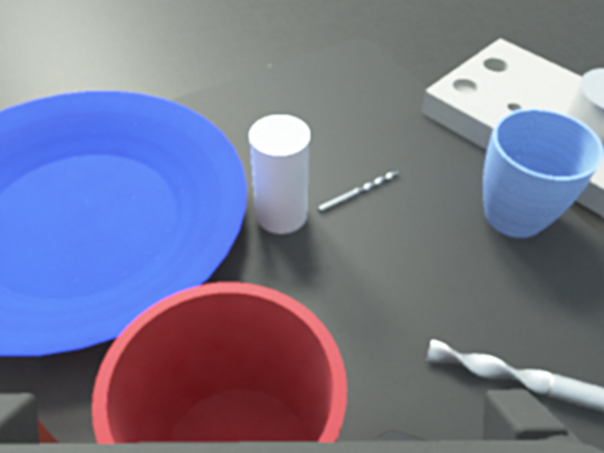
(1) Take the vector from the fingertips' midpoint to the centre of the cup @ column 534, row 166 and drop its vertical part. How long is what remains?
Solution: about 213 mm
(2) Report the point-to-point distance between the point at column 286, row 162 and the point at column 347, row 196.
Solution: about 64 mm
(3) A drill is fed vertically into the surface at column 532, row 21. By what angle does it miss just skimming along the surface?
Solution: about 90 degrees
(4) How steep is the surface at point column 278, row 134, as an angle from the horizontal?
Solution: about 0 degrees
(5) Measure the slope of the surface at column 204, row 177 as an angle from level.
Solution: about 26 degrees
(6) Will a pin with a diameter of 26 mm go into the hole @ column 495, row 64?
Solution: no
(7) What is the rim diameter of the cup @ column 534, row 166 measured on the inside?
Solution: about 49 mm
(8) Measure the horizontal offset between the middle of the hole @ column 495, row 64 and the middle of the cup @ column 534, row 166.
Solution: about 120 mm
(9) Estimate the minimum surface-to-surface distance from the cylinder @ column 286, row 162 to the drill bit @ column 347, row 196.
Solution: about 6 mm
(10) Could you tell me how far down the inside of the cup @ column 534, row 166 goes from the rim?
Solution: about 50 mm
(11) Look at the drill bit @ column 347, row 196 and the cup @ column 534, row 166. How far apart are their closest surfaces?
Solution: about 50 mm
